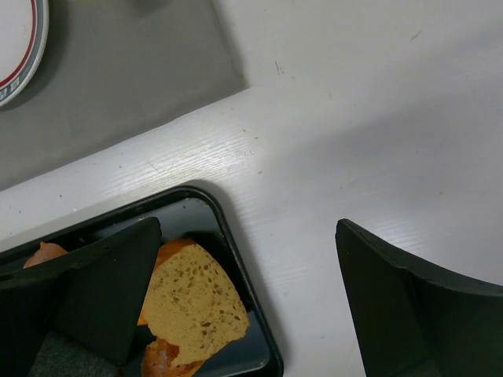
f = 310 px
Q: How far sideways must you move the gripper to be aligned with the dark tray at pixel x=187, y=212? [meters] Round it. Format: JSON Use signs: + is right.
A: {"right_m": -0.07}
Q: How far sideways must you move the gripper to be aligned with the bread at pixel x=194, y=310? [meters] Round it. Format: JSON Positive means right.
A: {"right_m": -0.05}
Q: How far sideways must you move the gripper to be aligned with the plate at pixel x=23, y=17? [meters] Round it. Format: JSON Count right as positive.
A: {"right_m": -0.22}
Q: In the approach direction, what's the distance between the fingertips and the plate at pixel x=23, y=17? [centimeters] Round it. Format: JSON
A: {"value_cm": 23}
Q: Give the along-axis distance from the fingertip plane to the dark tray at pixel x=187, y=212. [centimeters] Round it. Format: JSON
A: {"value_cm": 10}
